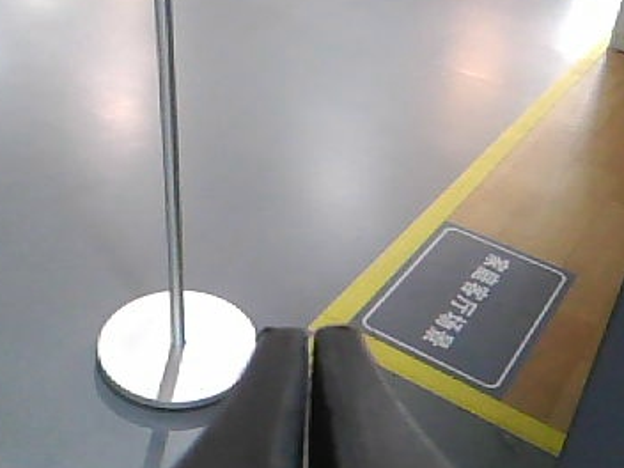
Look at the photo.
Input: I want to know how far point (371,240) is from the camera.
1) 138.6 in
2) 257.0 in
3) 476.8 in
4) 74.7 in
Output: 4
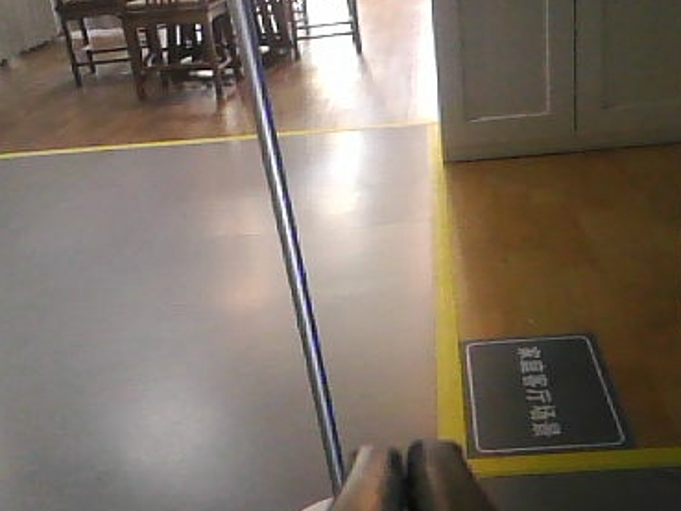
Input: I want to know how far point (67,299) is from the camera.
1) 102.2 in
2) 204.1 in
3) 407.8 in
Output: 1
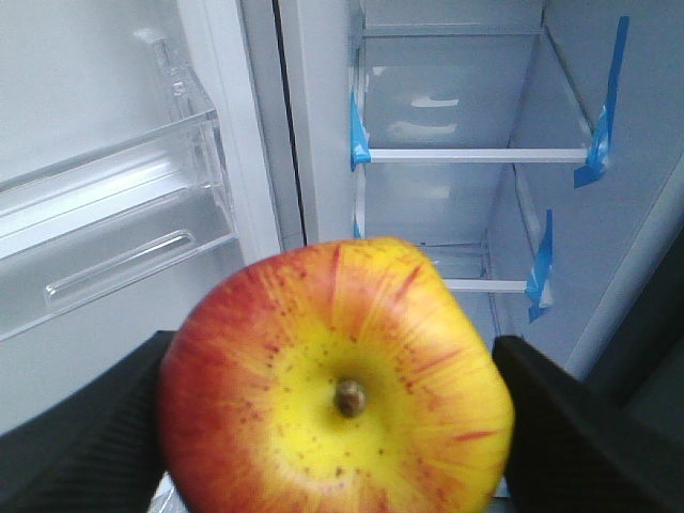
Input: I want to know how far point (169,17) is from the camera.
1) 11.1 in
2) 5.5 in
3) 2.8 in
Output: 1
